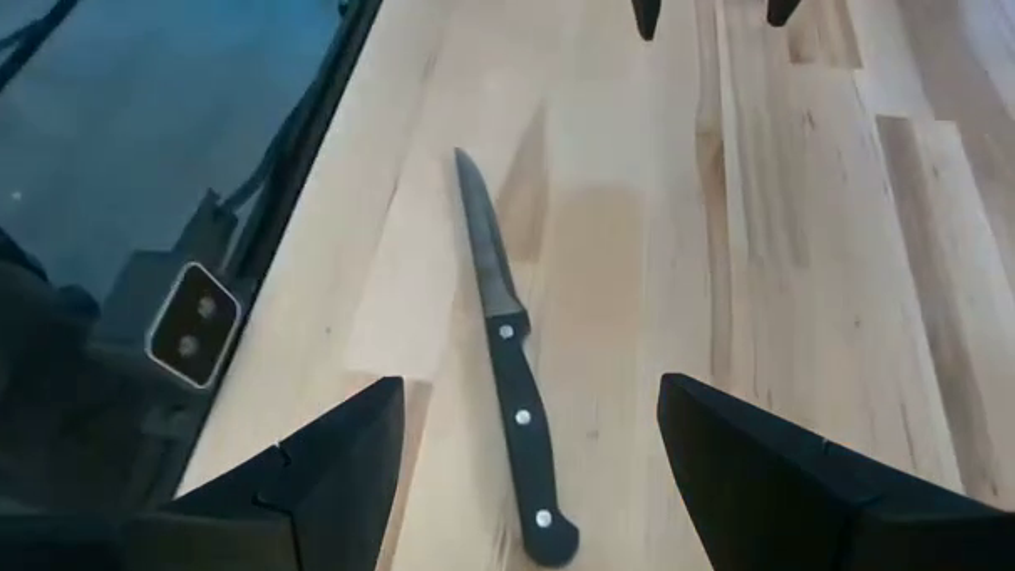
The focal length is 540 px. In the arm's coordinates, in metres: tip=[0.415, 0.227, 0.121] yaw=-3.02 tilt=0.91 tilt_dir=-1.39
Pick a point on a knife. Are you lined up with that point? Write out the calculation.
Knife: pixel (551, 534)
Going straight down, the gripper lands at: (540, 505)
Offset right in the picture: about 0.004 m
Offset up in the picture: about -0.010 m
Picture right, in the arm's axes = (cos(yaw), sin(yaw)) = (cos(-3.02), sin(-3.02)) = (-0.993, -0.121)
Picture up, in the arm's axes = (-sin(yaw), cos(yaw)) = (0.121, -0.993)
Move = offset right * picture right + offset up * picture up = 0.004 * (-0.993, -0.121) + (-0.010) * (0.121, -0.993) = (-0.005, 0.009) m
Target = tip + move = (0.415, 0.227) + (-0.005, 0.009) = (0.410, 0.236) m
Length of the move = sqrt((-0.005)^2 + 0.009^2) = 0.010 m
Lined up (within 0.02 m)? 0.010 < 0.02, so yes
